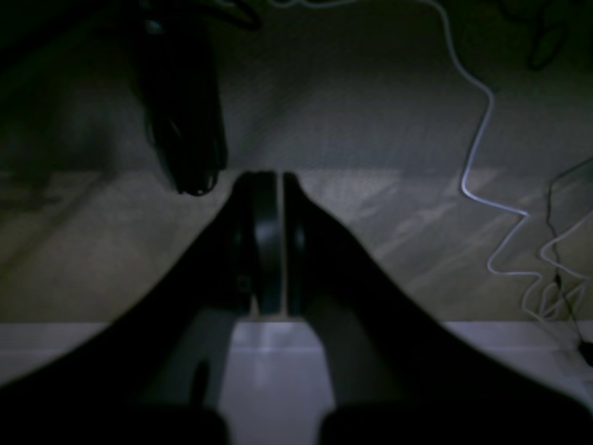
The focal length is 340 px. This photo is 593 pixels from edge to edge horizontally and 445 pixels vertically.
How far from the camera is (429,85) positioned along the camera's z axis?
588 mm

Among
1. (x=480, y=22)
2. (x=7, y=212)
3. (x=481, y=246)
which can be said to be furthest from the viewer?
(x=481, y=246)

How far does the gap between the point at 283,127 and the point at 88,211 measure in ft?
1.494

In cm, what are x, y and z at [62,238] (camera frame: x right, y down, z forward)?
(-53.3, 3.6, 74.1)

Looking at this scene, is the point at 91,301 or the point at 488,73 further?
the point at 91,301

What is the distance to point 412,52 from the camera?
550 mm

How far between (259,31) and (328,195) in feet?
1.115

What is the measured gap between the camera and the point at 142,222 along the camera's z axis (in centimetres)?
73.2

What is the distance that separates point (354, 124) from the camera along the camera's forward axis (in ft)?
2.043

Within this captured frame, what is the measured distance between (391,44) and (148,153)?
46.2 centimetres

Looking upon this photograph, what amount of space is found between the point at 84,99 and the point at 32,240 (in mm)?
398

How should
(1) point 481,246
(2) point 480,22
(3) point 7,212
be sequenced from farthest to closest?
(1) point 481,246
(3) point 7,212
(2) point 480,22

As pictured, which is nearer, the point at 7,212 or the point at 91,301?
the point at 7,212

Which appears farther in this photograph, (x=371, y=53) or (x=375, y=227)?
(x=375, y=227)

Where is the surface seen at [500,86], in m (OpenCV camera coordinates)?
(0.349, -0.233, 0.599)

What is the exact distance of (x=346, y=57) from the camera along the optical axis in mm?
545

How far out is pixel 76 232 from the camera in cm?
73.3

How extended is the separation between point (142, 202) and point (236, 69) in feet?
1.127

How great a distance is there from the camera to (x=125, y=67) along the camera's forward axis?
1.721 feet

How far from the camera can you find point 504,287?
982 millimetres

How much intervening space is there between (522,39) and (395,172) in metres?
0.286

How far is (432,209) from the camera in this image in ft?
2.532

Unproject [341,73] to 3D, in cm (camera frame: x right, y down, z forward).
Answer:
(7.4, -24.4, 56.1)
